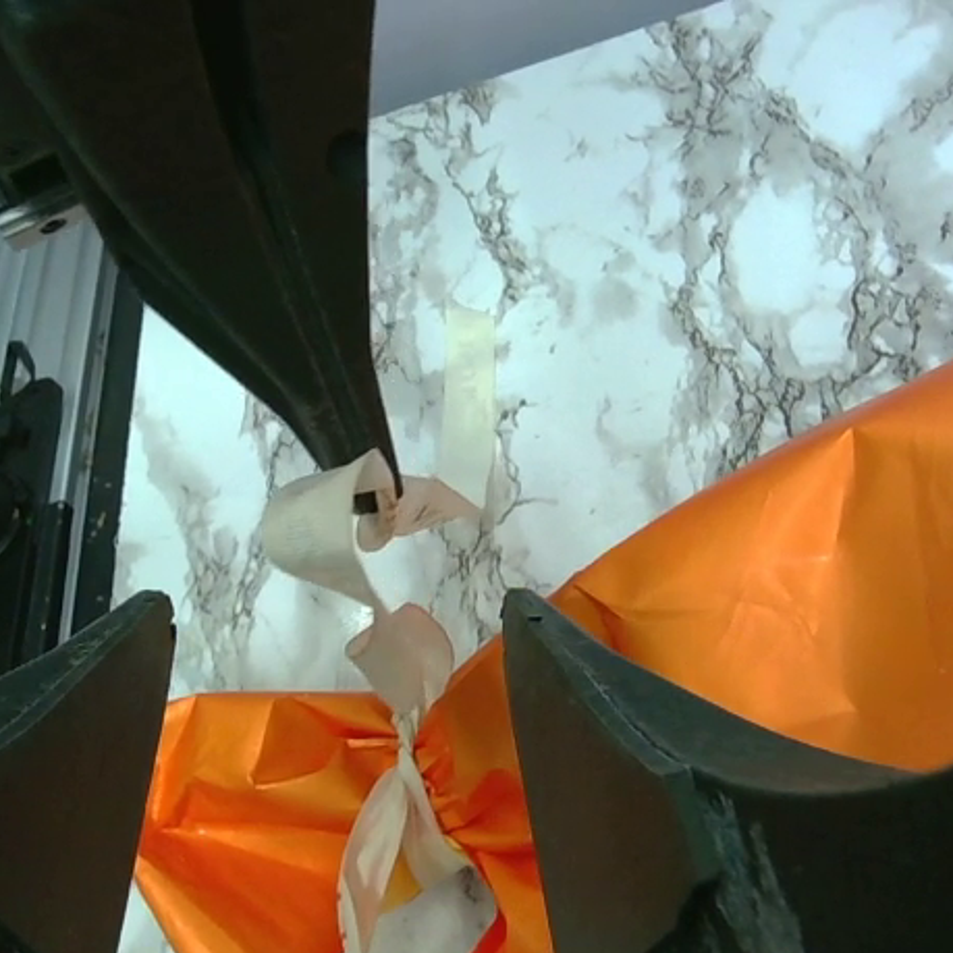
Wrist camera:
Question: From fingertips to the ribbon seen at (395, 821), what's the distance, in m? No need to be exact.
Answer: 0.12

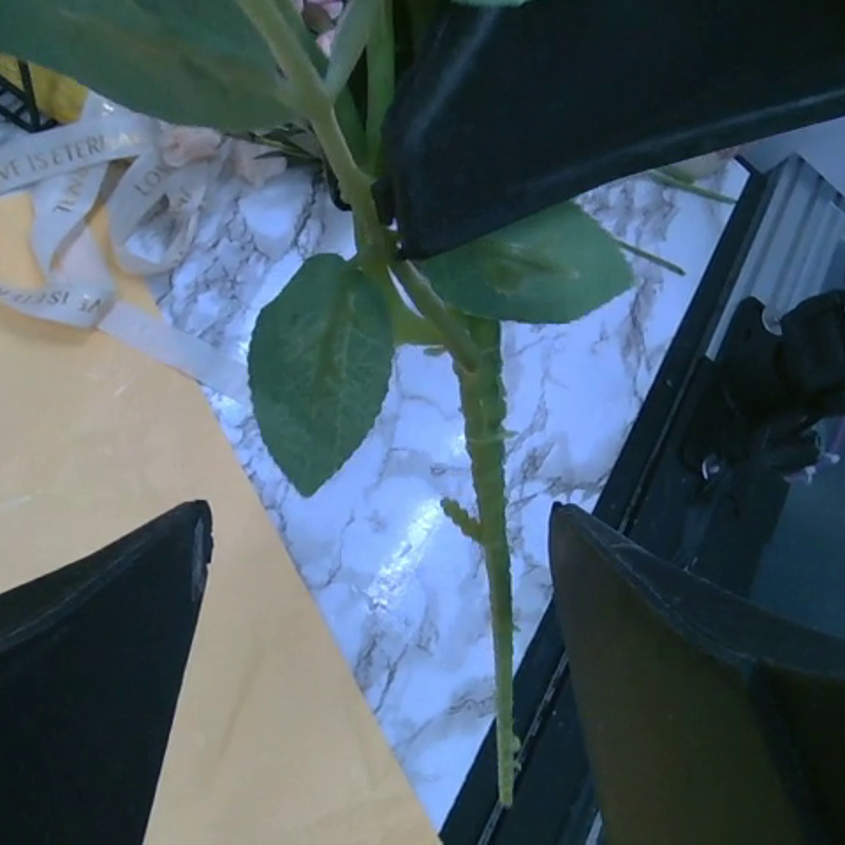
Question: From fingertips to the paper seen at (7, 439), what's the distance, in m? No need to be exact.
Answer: 0.34

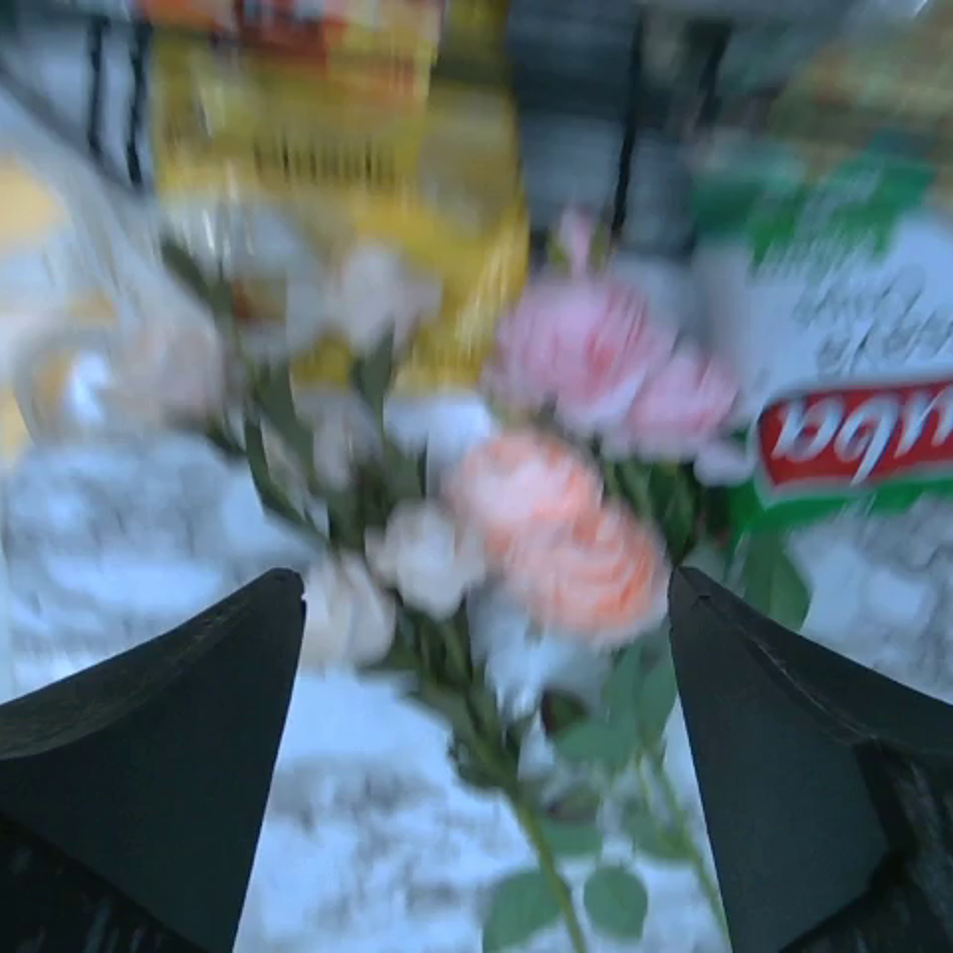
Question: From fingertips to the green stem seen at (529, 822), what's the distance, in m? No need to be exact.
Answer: 0.27

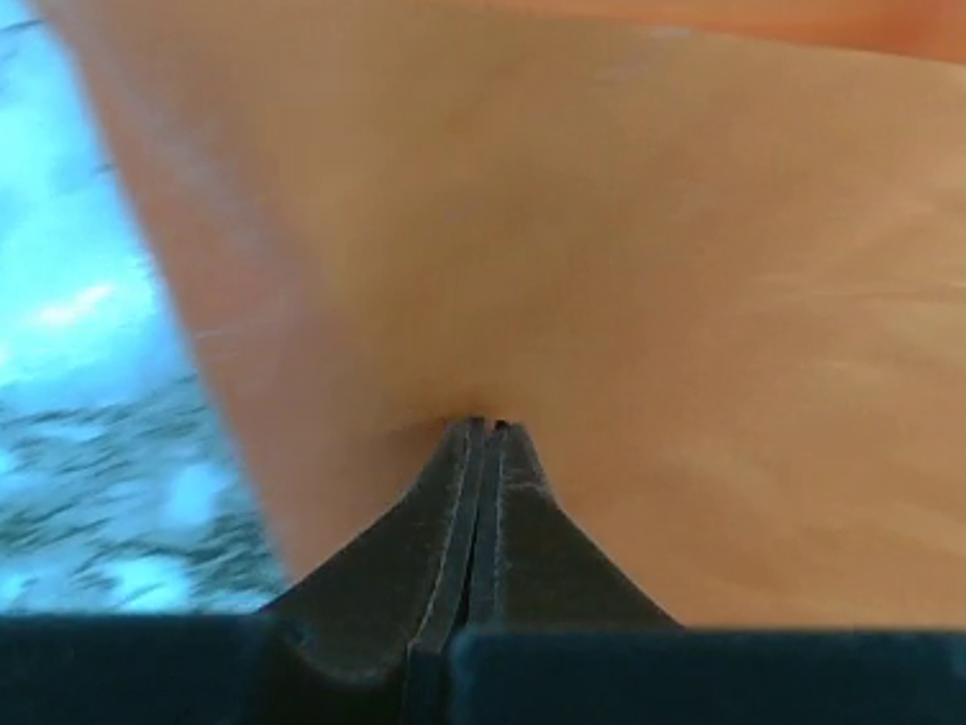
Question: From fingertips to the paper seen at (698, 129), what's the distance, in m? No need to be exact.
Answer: 0.07

